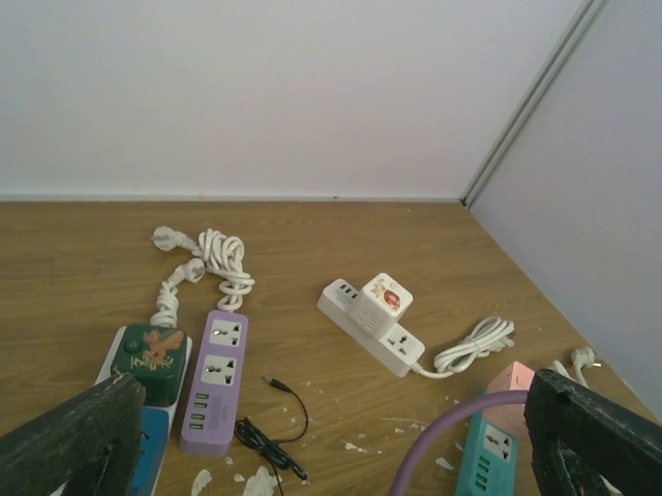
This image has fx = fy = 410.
If the cube at pixel <372, 329> were reflected across the gripper in the camera view, which side of the gripper would it end up on, left or right?
Left.
To close the gap between the cube at pixel <372, 329> and the purple power strip at pixel <216, 380> by moving only the purple power strip at pixel <216, 380>, which way should the arm slide it in the image, left or right?
Right.
Should the gripper head left in the camera's view if it wants to get sideways closer to the green adapter at pixel <151, 357>?
Yes.
